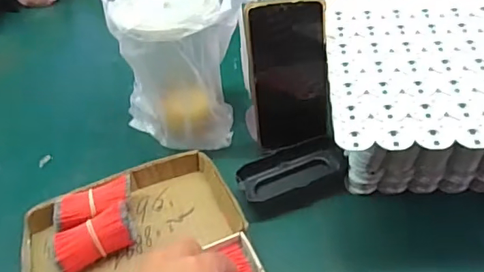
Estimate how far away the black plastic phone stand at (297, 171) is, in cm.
52.0
